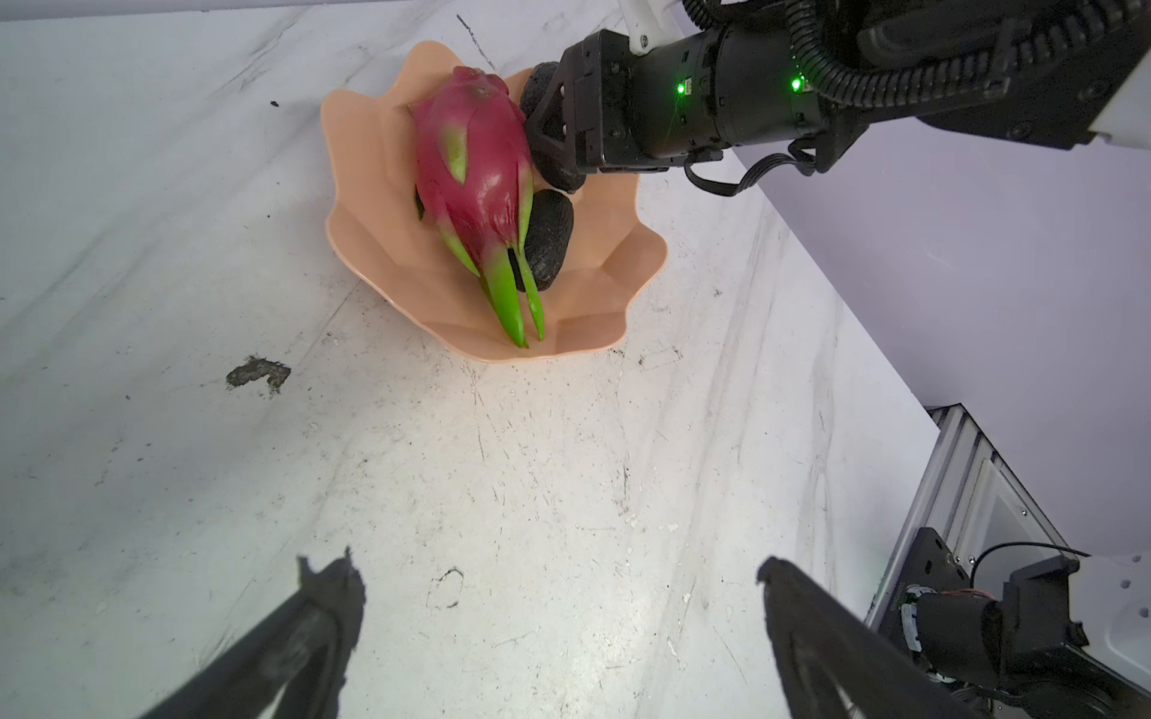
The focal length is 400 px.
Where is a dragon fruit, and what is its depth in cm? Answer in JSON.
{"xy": [473, 158], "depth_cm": 25.5}
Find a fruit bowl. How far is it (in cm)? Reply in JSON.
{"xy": [389, 245], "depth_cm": 27.8}
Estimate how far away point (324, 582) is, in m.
0.083
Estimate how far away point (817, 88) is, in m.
0.164
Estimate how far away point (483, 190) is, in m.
0.258
